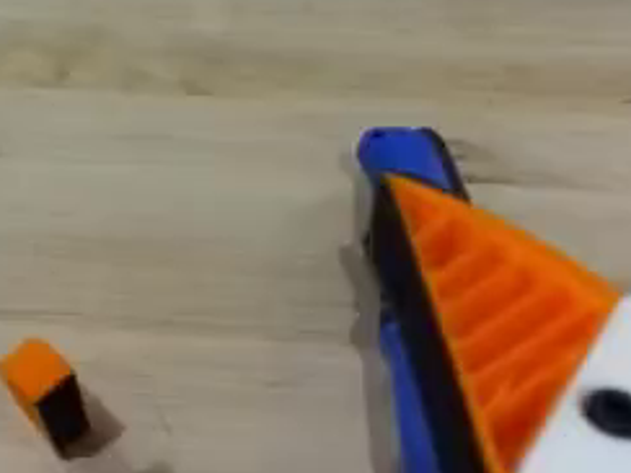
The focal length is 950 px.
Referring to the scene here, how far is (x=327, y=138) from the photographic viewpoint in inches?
20.11

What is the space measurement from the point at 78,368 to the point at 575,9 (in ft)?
1.147

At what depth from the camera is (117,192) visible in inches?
18.91

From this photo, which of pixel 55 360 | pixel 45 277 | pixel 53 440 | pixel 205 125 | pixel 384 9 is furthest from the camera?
pixel 384 9

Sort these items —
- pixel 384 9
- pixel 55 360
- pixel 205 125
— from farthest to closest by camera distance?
pixel 384 9 > pixel 205 125 > pixel 55 360

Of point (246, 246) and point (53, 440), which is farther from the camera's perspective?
point (246, 246)

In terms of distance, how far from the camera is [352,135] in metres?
0.514

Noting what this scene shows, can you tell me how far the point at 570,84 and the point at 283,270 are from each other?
19.8cm

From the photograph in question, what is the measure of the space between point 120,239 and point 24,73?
117mm

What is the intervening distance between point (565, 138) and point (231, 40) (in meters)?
0.186

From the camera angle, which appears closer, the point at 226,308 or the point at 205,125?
the point at 226,308

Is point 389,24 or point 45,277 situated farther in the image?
point 389,24

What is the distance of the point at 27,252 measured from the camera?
459 mm

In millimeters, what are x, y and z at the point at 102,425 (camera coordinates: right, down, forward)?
(-97, 86, 429)

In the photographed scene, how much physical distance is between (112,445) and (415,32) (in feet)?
0.938

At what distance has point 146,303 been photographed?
1.498 ft

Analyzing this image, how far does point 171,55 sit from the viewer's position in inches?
20.57

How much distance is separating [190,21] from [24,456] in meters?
0.258

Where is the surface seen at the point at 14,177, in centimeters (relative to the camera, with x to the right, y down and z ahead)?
(-15.7, -3.0, 47.6)

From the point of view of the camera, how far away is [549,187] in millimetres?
515

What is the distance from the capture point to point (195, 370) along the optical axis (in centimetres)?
44.6

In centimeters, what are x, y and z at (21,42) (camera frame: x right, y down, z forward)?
(-16.6, -11.0, 51.3)

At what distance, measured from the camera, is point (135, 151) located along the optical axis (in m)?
0.493
